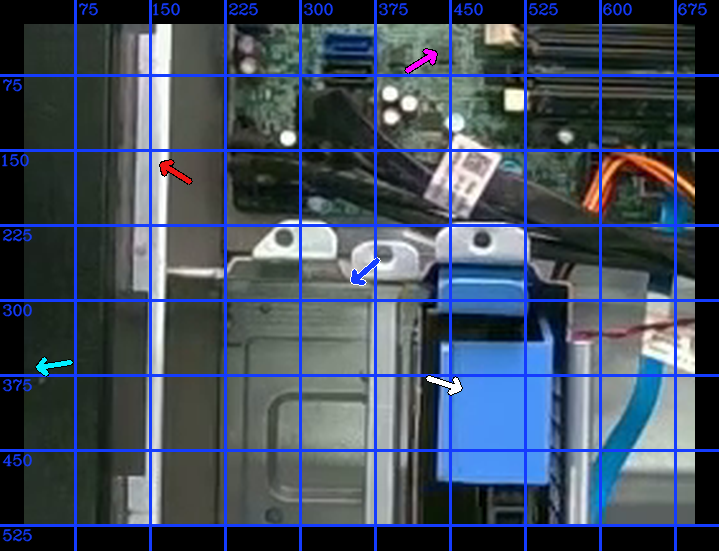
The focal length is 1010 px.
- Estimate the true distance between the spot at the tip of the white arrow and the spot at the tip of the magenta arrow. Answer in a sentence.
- The distance of the spot at the tip of the white arrow from the spot at the tip of the magenta arrow is about 17.0 cm.
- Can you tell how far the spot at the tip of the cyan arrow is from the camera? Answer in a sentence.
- The spot at the tip of the cyan arrow lies at roughly 17.5 cm from the camera.
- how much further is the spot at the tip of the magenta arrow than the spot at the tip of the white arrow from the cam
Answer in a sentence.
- Behind the spot at the tip of the white arrow, at a greater camera distance, sits the spot at the tip of the magenta arrow, by 14.2 cm.
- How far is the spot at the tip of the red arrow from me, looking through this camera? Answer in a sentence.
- The spot at the tip of the red arrow appears at a camera distance of 18.1 cm.
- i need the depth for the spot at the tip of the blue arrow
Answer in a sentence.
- From the viewpoint of this photo, the spot at the tip of the blue arrow is 19.3 cm away.
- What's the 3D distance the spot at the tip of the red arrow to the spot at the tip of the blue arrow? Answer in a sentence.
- From the spot at the tip of the red arrow to the spot at the tip of the blue arrow it is 4.1 cm.
